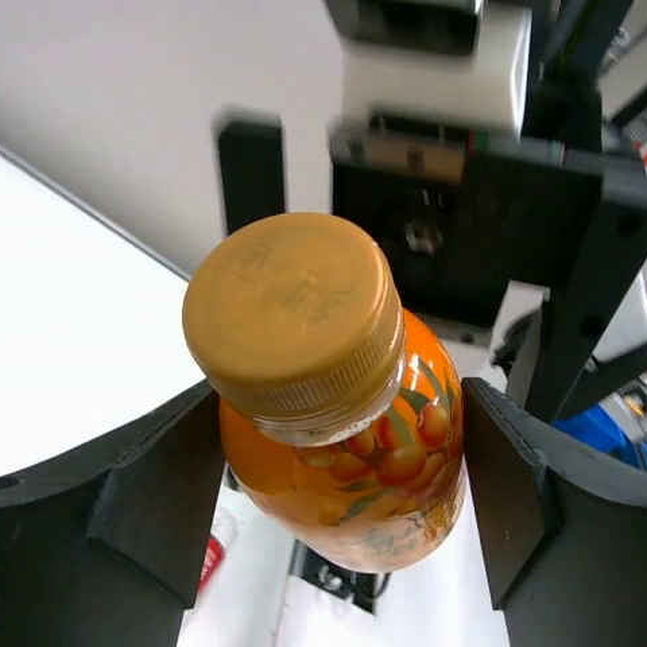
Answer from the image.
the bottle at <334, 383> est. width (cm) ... 5.8
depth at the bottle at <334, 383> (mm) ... 87
